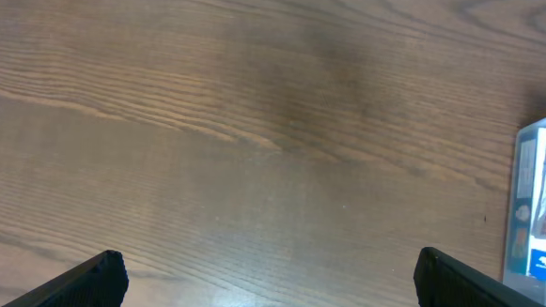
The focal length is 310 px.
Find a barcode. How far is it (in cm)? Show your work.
Location: (528, 145)
Edge pixels: (523, 198), (528, 140)
Size in pixels = √((528 − 523)² + (198 − 140)²) = 58 px
True size ≈ 6.9 cm
Distance = focal length × true size ÷ size in pixels = 310 × 6.9 ÷ 58 = 36.9 cm
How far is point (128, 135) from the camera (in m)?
0.41
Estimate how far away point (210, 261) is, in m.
0.37
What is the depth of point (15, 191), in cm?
40.8
